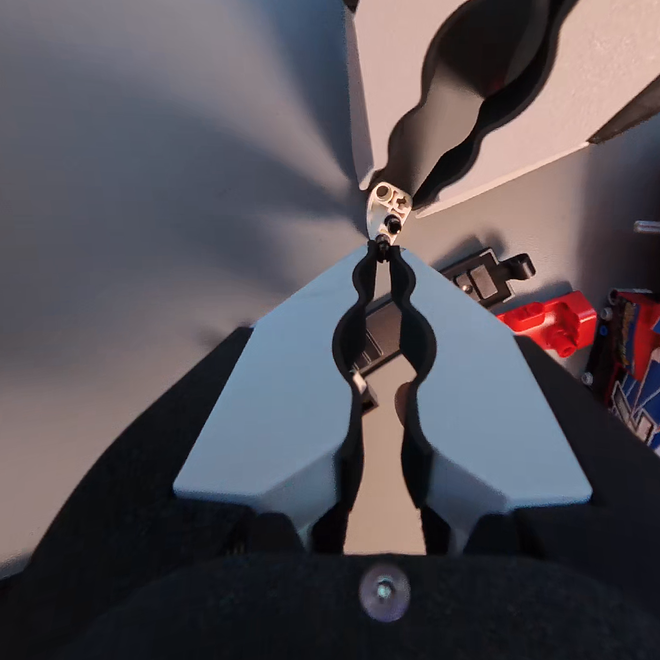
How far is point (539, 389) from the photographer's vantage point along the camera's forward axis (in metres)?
0.078

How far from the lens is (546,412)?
0.074 meters

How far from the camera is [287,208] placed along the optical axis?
0.159 meters

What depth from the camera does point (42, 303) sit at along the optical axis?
0.178m

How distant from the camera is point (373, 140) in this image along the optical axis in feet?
0.386

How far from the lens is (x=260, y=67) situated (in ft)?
0.457

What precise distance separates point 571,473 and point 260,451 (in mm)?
49

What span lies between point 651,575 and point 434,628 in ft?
0.097

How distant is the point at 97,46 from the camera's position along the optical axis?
0.139m

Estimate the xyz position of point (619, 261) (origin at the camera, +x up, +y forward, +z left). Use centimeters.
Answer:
(2.9, 16.4, -12.2)

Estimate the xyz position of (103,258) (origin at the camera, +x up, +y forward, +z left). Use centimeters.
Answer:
(2.8, 17.0, 8.1)

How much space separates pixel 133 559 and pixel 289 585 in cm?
2.3

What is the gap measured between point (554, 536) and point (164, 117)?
0.159 meters

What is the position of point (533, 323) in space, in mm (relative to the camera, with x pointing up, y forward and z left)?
(3, 168, -85)

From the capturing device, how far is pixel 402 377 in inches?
7.49

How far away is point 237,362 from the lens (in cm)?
9.1
